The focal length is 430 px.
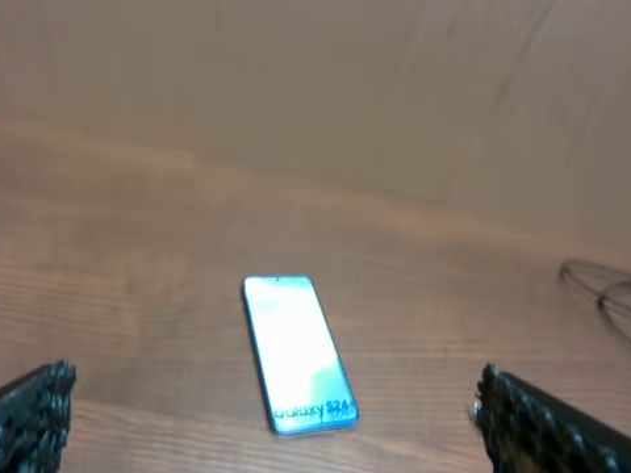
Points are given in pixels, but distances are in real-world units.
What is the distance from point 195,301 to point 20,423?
336 millimetres

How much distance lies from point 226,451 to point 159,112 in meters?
0.43

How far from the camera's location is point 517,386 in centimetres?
8.6

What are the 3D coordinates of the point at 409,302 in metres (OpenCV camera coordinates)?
(0.104, 0.074, 0.489)

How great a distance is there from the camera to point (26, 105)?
53.2 cm

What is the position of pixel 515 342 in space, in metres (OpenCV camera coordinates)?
(0.221, 0.117, 0.490)

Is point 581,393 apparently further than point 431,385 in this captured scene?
Yes

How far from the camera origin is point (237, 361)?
1.204 feet

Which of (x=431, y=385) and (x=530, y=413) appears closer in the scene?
(x=530, y=413)

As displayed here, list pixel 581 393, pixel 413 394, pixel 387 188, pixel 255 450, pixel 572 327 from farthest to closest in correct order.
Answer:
pixel 387 188 > pixel 572 327 > pixel 581 393 > pixel 413 394 > pixel 255 450

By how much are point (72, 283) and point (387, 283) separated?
331 millimetres

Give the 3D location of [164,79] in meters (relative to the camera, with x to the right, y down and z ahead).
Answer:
(-0.192, -0.200, 0.528)

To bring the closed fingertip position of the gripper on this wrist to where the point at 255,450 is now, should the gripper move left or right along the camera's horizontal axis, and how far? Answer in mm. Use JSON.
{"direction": "left", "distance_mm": 36}

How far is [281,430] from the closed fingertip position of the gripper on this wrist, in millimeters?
258

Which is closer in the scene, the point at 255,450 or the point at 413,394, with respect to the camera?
the point at 255,450

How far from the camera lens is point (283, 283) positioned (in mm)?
439

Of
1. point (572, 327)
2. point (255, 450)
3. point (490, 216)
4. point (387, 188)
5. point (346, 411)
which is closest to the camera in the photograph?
point (255, 450)

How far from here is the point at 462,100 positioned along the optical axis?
0.58m

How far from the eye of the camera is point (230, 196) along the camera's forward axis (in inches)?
21.20

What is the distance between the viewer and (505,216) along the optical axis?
69.8 centimetres

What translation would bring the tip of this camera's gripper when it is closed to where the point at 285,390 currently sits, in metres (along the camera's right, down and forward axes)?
(-0.016, 0.093, 0.255)

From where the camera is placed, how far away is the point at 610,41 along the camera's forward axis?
546 mm

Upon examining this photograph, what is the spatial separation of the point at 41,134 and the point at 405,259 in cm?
49.5

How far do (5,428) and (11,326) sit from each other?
1.070 ft

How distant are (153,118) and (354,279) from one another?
0.34 metres

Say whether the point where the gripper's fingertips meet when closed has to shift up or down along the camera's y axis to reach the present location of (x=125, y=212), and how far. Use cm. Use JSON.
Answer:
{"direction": "up", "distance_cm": 6.1}

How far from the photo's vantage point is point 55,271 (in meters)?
0.38
